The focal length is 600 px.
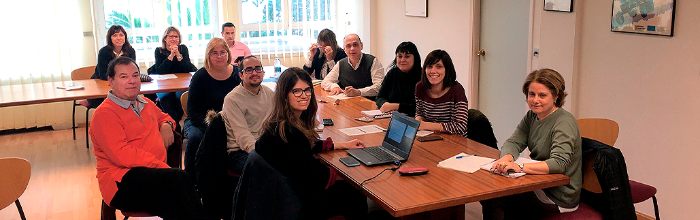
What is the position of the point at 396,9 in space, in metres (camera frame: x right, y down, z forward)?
(0.54, -1.17, 6.98)

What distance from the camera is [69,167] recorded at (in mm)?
5309

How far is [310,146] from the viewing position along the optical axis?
109 inches

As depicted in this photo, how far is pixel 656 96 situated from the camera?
371 cm

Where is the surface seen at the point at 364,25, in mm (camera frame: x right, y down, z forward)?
(182, -1072, 7645)

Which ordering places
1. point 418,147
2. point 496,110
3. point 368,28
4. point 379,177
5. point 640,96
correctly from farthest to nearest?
point 368,28, point 496,110, point 640,96, point 418,147, point 379,177

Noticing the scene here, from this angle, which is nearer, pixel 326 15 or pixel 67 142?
pixel 67 142

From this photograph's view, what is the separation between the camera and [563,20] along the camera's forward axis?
433cm

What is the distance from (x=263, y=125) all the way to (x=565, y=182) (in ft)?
4.50

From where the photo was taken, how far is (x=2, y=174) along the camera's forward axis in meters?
2.89

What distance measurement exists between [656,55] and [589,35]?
0.56 metres

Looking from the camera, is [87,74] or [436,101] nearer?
[436,101]

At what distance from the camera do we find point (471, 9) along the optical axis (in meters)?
5.60

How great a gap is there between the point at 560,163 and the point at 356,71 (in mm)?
2717

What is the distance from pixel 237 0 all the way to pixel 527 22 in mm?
3710

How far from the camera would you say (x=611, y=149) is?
263 cm

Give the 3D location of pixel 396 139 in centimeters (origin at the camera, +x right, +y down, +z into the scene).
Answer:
(23, 15, 300)

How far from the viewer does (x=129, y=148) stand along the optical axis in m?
3.04

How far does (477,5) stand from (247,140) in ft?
9.82

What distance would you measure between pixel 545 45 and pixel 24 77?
17.5ft

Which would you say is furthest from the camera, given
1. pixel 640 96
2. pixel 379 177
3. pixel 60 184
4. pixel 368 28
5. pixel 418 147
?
pixel 368 28

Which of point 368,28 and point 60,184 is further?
point 368,28

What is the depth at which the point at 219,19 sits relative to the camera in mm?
7285
